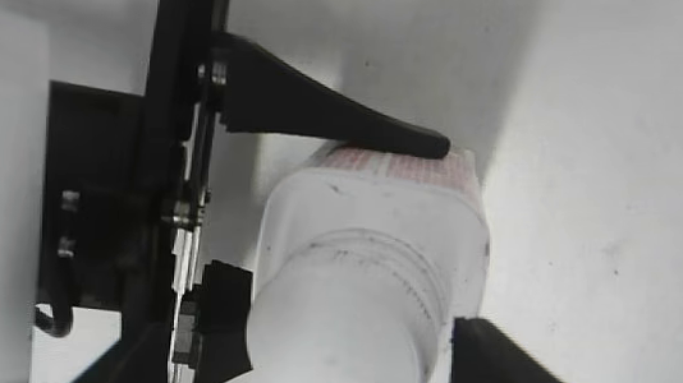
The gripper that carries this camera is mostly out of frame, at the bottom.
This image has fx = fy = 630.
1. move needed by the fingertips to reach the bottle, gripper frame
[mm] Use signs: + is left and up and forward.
(-14, 17, 19)
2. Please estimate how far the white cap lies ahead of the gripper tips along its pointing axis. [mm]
5
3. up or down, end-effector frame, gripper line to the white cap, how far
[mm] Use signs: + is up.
7
